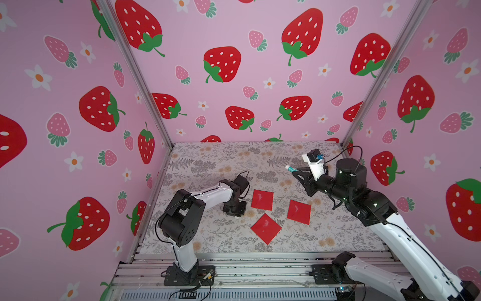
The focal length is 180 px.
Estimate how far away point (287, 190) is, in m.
1.016
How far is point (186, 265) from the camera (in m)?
0.614
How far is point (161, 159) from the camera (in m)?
1.197
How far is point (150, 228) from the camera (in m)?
0.884
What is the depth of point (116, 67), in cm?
77.3
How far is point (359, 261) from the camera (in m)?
0.624
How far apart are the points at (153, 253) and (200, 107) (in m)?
0.780
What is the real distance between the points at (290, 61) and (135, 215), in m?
1.060
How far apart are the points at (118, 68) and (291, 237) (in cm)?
107.2
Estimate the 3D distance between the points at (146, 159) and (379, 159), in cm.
123.8
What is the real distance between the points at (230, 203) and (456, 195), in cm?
77.3
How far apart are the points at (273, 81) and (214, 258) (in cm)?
90.9
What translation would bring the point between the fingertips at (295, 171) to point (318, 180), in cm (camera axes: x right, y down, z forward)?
4.7, 2.3, -9.5
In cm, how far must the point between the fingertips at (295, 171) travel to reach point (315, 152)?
13.7
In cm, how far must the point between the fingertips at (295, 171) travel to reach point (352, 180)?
22.0
